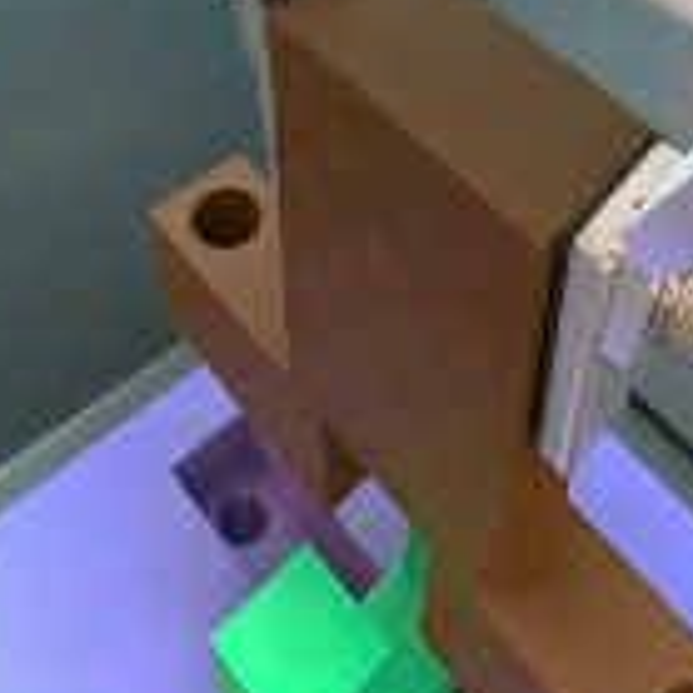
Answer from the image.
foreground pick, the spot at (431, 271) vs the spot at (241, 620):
The spot at (431, 271).
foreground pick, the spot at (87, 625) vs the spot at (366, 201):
The spot at (366, 201).
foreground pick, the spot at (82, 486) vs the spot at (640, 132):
The spot at (640, 132).
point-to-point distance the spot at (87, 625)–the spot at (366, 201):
6.2 inches.
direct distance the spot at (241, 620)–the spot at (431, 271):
3.5 inches.
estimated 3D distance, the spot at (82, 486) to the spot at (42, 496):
0.5 inches.
